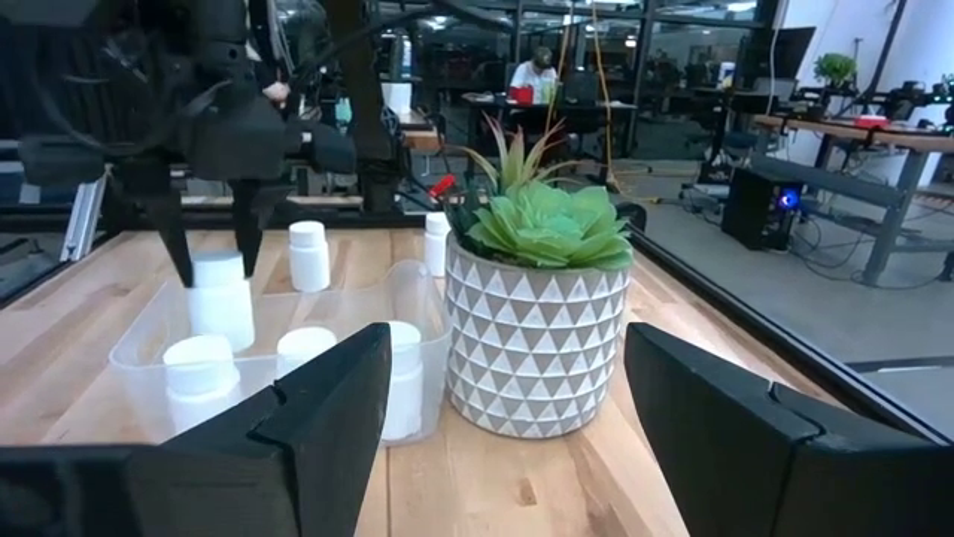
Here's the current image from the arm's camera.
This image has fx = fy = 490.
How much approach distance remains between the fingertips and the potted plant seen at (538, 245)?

17.7 cm

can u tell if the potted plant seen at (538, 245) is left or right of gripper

right

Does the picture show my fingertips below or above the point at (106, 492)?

above

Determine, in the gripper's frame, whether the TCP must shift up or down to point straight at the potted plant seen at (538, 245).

down

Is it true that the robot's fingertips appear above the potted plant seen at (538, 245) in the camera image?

no

